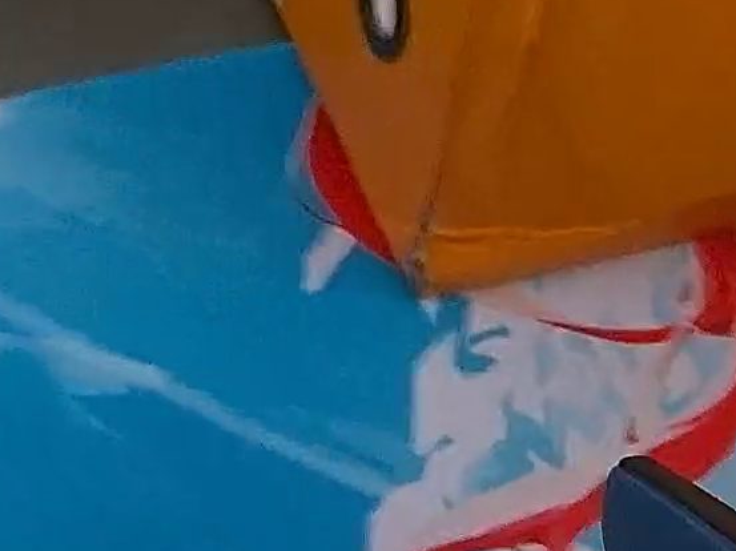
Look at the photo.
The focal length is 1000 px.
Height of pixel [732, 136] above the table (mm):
43
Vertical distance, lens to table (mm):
168
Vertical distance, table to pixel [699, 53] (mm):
67
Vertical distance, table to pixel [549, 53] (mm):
68
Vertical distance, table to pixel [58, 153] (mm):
0
